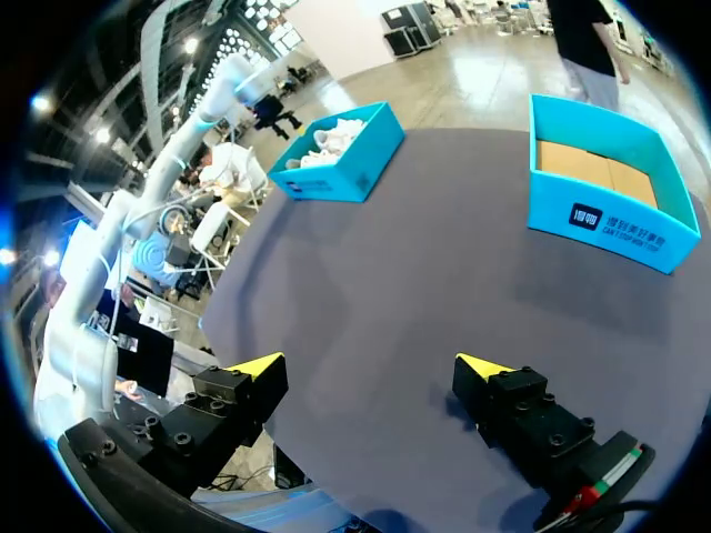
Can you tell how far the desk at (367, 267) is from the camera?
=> 50.5 cm
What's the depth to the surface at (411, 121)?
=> 213.1 cm
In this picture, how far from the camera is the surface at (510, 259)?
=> 36.0 cm
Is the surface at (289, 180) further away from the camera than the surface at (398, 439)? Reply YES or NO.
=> YES
